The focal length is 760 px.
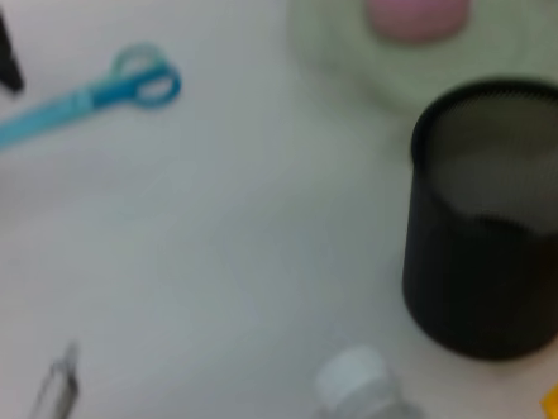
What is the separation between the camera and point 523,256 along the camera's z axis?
0.909 ft

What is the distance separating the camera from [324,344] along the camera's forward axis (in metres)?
0.359

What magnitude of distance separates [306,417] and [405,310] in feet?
0.234

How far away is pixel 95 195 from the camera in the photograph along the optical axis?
429 mm

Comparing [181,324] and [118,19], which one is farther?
[118,19]

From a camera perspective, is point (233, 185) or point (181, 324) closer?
point (181, 324)

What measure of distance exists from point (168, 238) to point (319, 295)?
0.088 metres

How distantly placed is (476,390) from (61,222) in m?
0.232

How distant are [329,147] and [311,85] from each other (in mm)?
53

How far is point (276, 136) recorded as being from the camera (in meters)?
0.446

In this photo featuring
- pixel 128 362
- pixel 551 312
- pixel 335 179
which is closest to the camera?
pixel 551 312

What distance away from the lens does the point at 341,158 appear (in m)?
0.431

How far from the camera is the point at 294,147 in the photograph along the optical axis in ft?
1.442

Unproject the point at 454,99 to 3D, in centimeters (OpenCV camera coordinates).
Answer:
(7.2, -4.5, 31.3)

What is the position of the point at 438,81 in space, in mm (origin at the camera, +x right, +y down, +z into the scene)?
(96, -77, 459)

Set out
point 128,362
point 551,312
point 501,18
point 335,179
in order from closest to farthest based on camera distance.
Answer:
point 551,312 → point 128,362 → point 335,179 → point 501,18

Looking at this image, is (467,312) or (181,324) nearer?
(467,312)

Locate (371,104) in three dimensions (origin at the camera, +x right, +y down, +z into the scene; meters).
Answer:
(0.055, -0.063, 0.456)

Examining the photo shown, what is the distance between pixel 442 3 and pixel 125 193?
0.217 m

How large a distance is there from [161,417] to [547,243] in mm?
184

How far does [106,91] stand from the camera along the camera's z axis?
0.468 metres

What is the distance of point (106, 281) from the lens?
0.392 metres

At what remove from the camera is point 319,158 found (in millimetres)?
432
